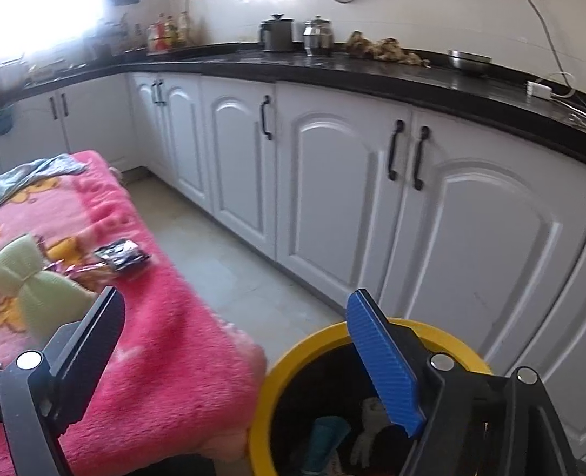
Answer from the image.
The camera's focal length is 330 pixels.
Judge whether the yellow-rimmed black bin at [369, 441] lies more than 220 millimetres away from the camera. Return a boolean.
True
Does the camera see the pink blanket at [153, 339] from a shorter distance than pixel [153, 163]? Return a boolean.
True
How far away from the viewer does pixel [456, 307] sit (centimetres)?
Around 66.8 centimetres
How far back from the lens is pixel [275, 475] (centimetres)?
Around 23.5 centimetres
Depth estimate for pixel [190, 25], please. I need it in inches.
Around 70.2 inches
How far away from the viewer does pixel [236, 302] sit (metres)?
Around 1.114 metres
